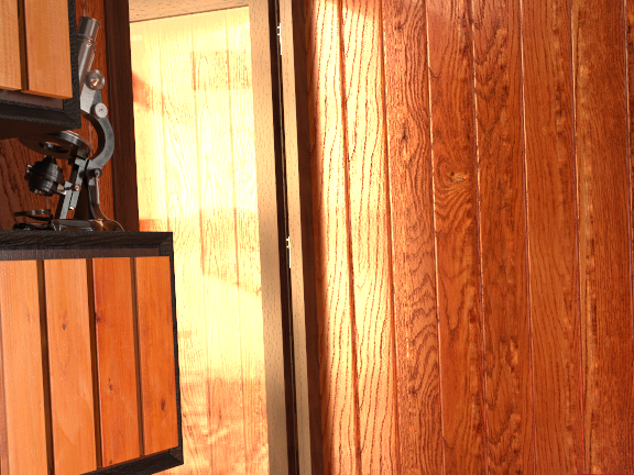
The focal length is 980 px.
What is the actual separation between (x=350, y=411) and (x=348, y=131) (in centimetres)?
73

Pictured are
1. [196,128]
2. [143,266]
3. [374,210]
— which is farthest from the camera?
[196,128]

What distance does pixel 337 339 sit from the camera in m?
2.54

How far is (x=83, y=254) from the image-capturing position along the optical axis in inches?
57.4

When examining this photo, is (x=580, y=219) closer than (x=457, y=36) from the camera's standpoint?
Yes

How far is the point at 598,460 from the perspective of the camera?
2187mm

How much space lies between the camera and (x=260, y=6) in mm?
2583

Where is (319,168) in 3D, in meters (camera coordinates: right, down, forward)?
(0.01, -0.18, 2.57)

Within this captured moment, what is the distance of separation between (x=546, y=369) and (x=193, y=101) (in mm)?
1173

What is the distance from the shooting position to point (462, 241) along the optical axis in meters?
2.36

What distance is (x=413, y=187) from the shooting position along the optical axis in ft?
7.97

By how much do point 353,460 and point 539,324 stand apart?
24.5 inches

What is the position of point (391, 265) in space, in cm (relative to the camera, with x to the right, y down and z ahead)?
(19, 7, 246)

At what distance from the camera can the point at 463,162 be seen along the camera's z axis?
2360 mm

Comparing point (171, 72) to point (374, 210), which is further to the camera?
point (171, 72)

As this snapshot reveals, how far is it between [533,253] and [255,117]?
32.1 inches

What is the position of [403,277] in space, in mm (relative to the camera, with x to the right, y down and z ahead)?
(217, 101, 2441)

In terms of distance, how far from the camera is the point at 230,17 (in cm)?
262

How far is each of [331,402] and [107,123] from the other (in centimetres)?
118

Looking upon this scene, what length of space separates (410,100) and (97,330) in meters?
1.24

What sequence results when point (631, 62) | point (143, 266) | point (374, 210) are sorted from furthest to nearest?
point (374, 210), point (631, 62), point (143, 266)

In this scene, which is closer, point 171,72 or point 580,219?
point 580,219

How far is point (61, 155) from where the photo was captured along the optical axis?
62.7 inches
